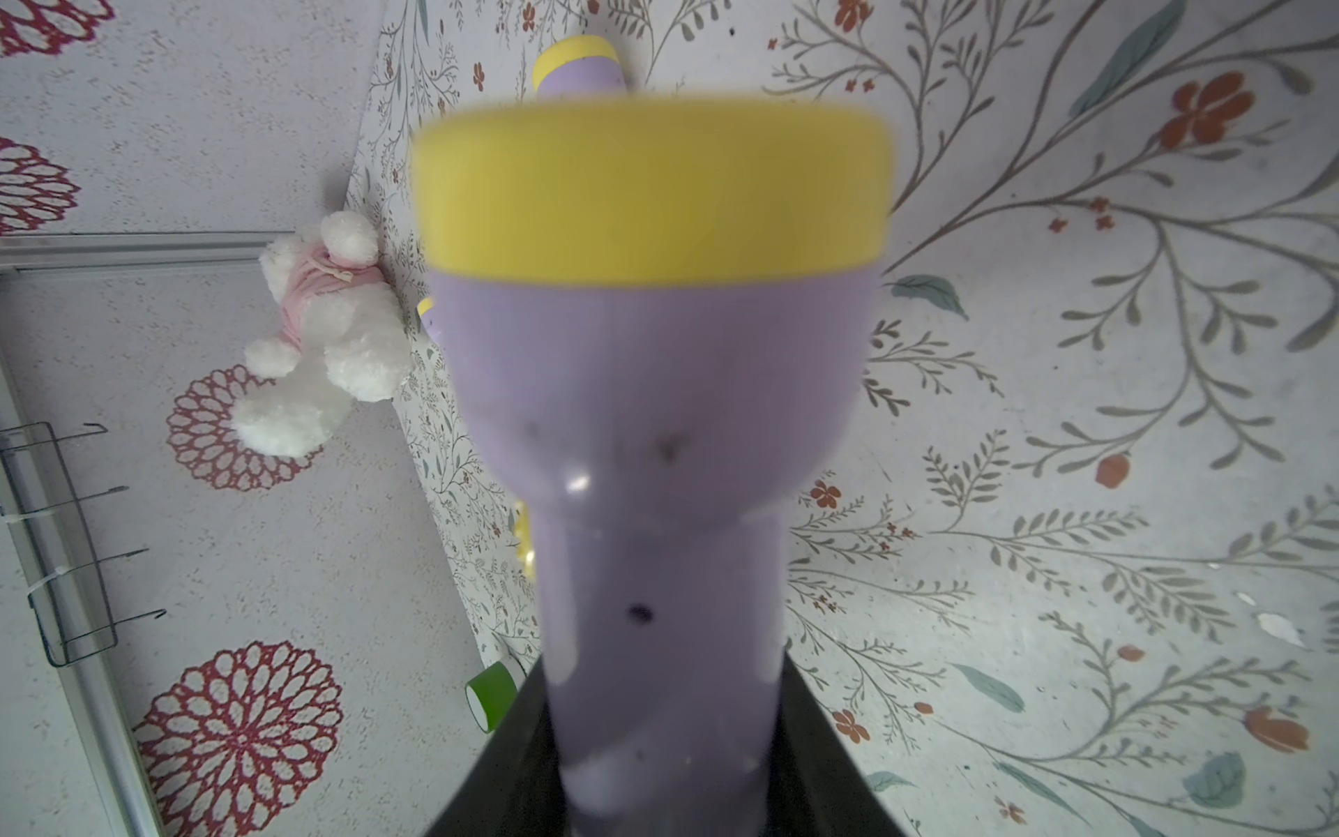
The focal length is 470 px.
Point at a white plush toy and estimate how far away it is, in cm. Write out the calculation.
Position in the image: (337, 358)
Endpoints: (310, 452), (352, 212)
Span in pixels = sqrt((352 - 310)**2 + (452 - 212)**2) = 244 px
True span ~ 25.3 cm
Depth = focal length * true span / span in pixels = 470 * 25.3 / 244 = 48.7 cm
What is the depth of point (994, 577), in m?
0.182
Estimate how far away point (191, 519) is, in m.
0.601
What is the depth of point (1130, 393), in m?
0.143
